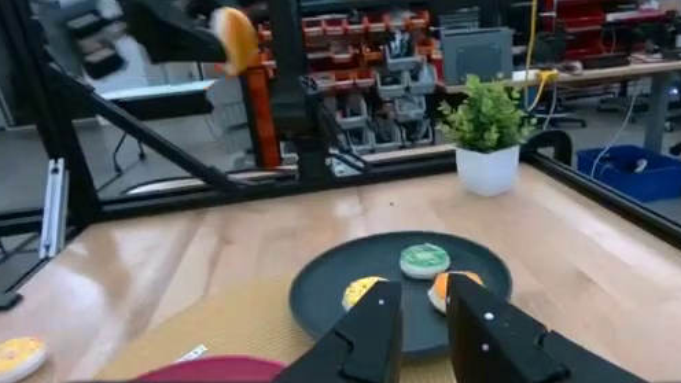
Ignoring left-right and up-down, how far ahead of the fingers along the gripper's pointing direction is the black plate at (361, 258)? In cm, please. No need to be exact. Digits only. 32
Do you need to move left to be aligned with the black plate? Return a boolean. True
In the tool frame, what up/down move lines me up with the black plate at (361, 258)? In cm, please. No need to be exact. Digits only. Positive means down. 15
